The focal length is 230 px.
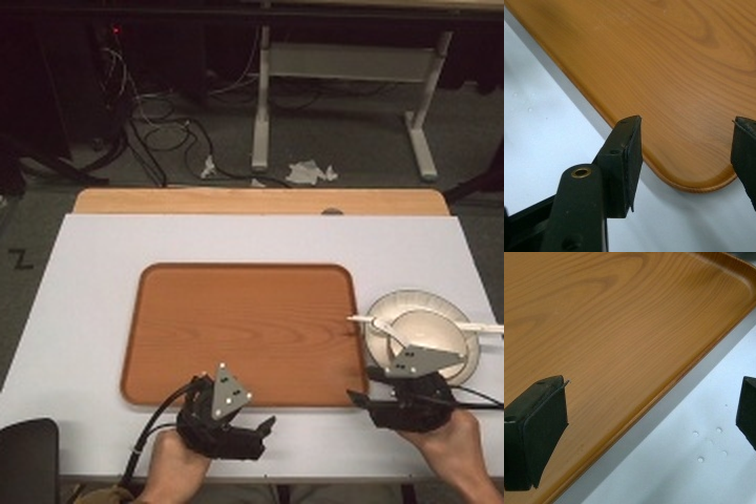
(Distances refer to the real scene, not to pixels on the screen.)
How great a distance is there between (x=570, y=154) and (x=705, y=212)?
0.099 m

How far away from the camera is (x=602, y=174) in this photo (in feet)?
0.243

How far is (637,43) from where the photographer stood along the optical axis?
209 mm

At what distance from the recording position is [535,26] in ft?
0.778

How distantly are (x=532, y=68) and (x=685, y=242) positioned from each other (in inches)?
7.26

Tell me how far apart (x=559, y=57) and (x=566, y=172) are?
16.4cm

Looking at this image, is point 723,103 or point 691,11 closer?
point 723,103

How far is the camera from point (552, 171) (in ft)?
0.541

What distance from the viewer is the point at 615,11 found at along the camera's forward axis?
23.5 cm

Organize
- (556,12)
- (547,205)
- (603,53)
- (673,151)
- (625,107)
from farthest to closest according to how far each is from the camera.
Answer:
(556,12), (603,53), (625,107), (673,151), (547,205)

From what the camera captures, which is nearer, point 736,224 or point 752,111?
point 736,224

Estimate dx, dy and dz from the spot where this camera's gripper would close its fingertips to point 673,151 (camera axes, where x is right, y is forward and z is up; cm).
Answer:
(0.3, 4.5, -1.1)

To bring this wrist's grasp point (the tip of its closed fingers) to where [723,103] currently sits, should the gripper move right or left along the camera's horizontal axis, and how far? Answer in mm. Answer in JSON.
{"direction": "right", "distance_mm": 44}

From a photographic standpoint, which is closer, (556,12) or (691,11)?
(691,11)

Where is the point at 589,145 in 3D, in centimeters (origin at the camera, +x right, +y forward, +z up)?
(-2.8, 17.0, -1.4)

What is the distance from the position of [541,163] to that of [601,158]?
0.359 ft

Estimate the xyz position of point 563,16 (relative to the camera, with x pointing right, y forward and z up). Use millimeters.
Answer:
(-65, 241, 110)

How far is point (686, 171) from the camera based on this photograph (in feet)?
0.478

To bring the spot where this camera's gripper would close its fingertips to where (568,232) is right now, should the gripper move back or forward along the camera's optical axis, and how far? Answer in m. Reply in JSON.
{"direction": "back", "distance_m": 0.057}

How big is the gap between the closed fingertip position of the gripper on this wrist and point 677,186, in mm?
39

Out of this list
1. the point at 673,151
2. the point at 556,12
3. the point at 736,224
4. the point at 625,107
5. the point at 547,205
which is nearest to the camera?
the point at 547,205

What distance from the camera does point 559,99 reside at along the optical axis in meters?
0.194

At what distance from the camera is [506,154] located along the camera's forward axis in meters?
0.176

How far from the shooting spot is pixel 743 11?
211 mm

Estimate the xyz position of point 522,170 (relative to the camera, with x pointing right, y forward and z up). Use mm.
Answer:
(-72, 169, -30)

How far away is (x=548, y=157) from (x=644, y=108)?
7.6 centimetres

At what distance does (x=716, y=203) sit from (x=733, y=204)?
0.011 meters
